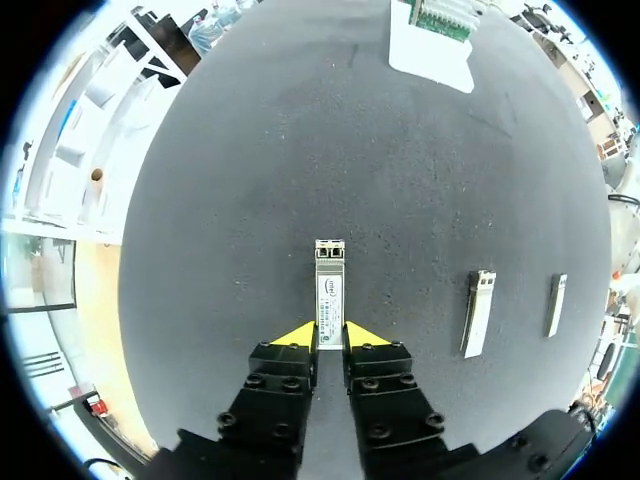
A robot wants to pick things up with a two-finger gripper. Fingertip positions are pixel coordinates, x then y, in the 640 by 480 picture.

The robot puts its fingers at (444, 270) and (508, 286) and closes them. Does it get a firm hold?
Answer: Yes

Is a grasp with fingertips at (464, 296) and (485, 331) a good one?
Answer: No

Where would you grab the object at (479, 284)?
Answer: [[454, 317], [494, 312]]

